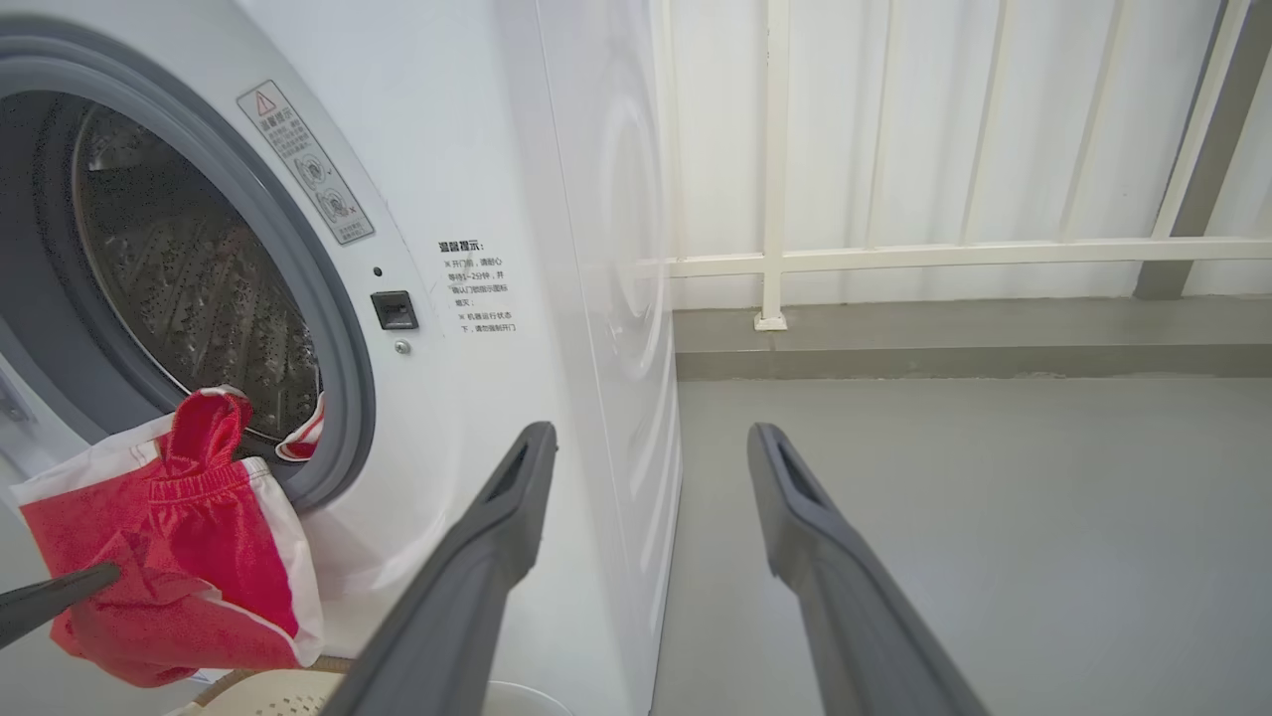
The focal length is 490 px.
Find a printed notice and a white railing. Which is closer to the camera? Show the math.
Printed notice: at (479, 296), depth ≈ 24.3 cm
White railing: at (1057, 250), depth ≈ 102.7 cm
Comparison: 24.3 < 102.7
Answer: printed notice
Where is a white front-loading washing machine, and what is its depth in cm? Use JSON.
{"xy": [333, 197], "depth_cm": 25.0}
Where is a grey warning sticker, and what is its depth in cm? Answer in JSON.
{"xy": [266, 107], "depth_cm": 23.2}
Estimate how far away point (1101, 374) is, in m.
0.990
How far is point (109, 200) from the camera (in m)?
0.436
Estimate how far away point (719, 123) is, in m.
1.064
